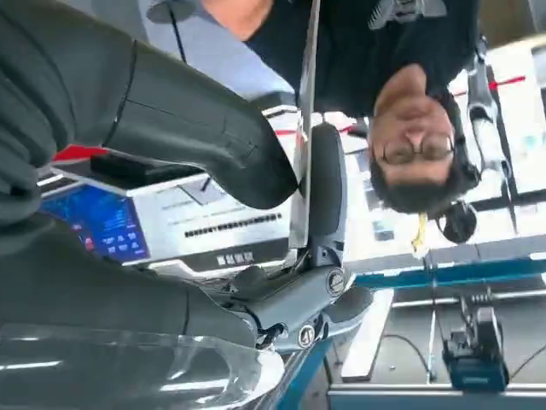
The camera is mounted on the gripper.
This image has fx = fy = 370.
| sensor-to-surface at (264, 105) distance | 526.1 cm |
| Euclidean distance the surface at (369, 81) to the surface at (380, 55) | 5.7 cm |
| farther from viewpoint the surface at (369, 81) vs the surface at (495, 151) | the surface at (495, 151) |
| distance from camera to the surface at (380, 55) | 76.9 cm |
